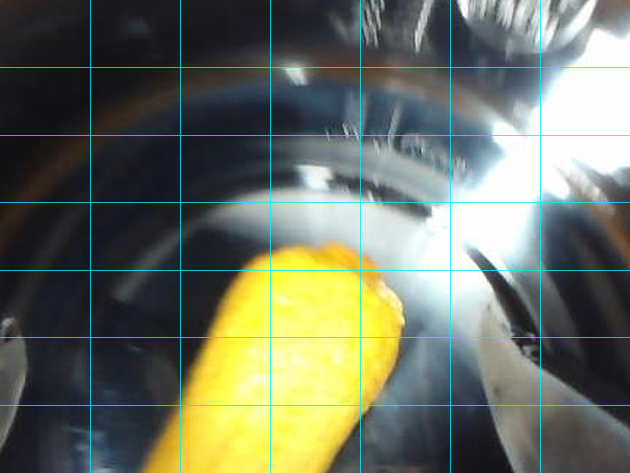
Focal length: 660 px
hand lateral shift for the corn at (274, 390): Right by 0.4 cm
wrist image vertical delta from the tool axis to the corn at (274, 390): Down by 1.3 cm
